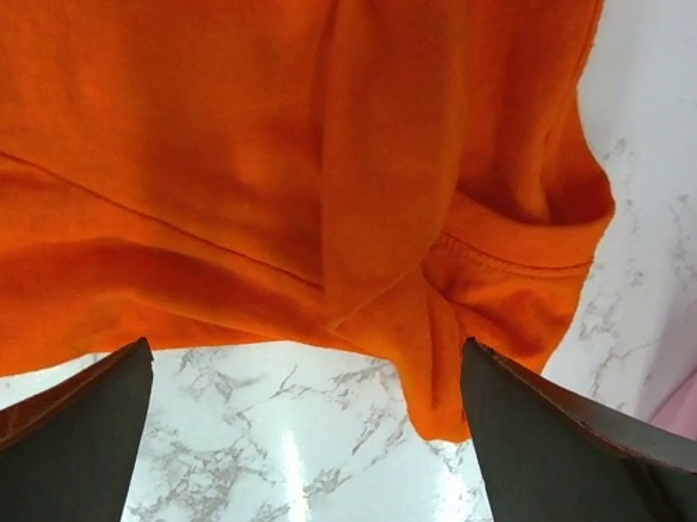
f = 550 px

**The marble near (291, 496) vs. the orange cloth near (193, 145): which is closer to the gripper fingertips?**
The orange cloth.

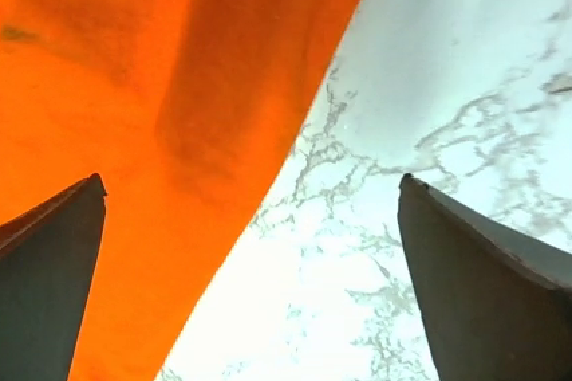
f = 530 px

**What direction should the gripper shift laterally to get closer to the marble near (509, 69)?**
Right.

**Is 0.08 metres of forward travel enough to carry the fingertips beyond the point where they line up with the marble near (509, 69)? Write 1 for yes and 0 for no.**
1

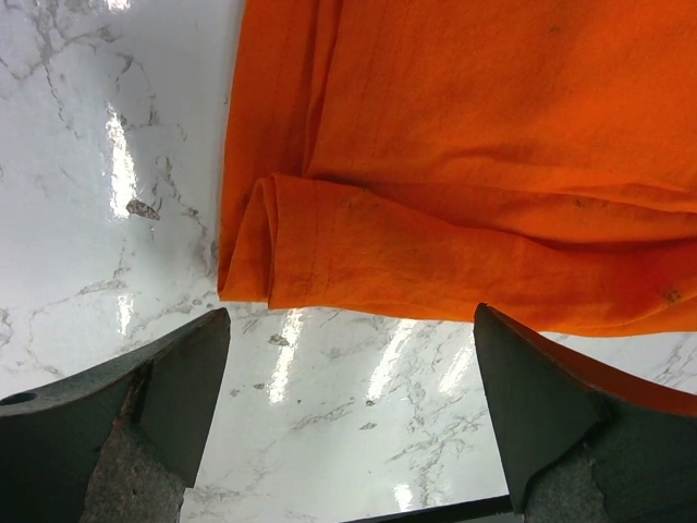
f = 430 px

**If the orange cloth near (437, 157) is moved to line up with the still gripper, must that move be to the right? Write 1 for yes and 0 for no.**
0

